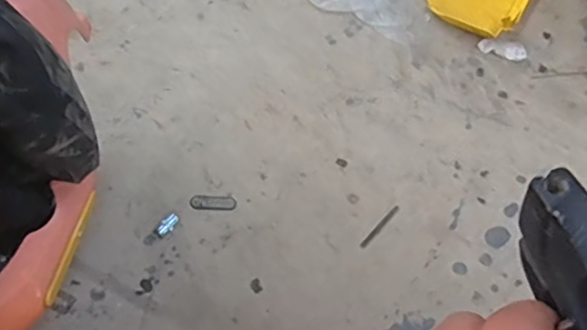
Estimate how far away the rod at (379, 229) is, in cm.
96.1
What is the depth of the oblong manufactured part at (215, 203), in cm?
96.3
